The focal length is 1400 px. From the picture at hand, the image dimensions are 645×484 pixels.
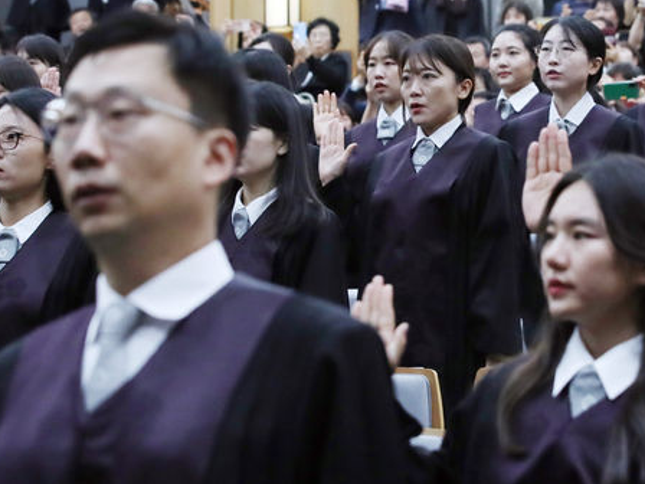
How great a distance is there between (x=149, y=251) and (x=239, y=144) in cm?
23

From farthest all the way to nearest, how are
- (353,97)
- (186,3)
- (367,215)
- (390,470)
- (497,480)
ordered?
(186,3) → (353,97) → (367,215) → (497,480) → (390,470)

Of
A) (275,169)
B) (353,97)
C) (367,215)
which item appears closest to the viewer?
(275,169)

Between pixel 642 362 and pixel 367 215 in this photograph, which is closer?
pixel 642 362

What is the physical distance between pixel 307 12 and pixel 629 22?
11.1ft

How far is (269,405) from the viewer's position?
1.86 m

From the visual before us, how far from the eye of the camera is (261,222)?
14.7ft

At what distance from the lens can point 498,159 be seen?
17.4ft

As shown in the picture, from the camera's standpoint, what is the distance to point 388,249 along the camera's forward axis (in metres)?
5.31

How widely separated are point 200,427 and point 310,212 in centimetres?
268

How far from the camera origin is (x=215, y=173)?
2.02 meters

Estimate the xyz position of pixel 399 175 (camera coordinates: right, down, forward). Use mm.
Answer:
(299, -260, 5428)

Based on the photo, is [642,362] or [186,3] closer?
[642,362]

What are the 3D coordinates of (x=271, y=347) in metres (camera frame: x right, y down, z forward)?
(-0.07, 0.14, 1.90)

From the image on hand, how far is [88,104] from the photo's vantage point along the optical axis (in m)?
1.96

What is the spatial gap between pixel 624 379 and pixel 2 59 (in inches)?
174

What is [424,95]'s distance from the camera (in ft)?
18.0

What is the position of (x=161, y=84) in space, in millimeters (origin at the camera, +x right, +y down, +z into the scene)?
(-225, -221, 1973)

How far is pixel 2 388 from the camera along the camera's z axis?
205 centimetres

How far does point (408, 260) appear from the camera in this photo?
524cm

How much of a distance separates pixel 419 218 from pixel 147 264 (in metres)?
3.32

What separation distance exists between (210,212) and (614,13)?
29.5ft

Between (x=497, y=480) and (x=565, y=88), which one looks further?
(x=565, y=88)
